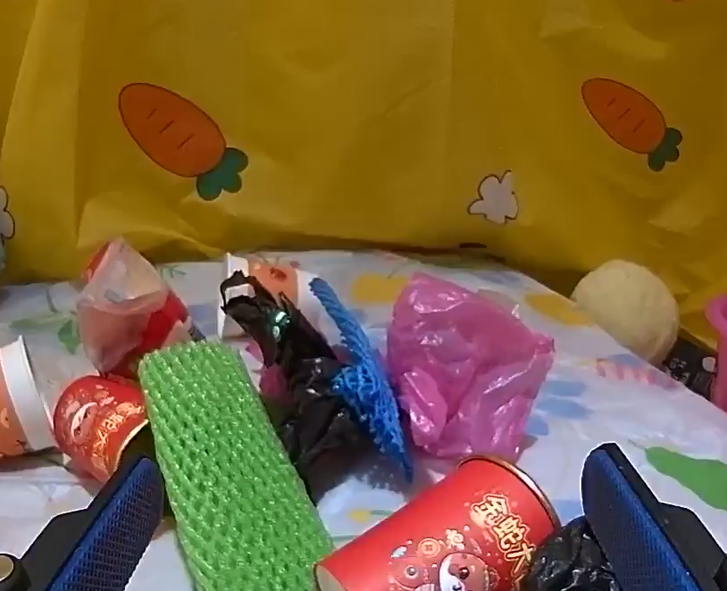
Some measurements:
Is the spot at pixel [640, 121] in front of the pink plastic bag at pixel [461, 366], as seen from the camera? Answer: no
between the yellow carrot-print curtain at pixel [380, 9] and the spot at pixel [649, 131] which is further from camera Answer: the spot at pixel [649, 131]
What's the z-distance of the tipped red paper cup at pixel [438, 571] from the camera (inches)? Answer: 6.8 inches
depth from camera for the spot at pixel [682, 224]
Report lengths in inches. Answer: 26.9 inches
Give me the range from the camera to the spot at pixel [17, 79]. Report lengths in inches. Answer: 16.1 inches
Tell me if the spot at pixel [370, 396] is nearer to the camera than 7.6 inches. Answer: no
For the spot at pixel [653, 30] and the spot at pixel [129, 353], how much farther from the camera is the first (inches)? Answer: 11.1 inches
how far is the pink plastic bag at pixel [461, 366] from the tipped red paper cup at pixel [438, 571] in real life
Report lengths in inches. Answer: 5.5 inches
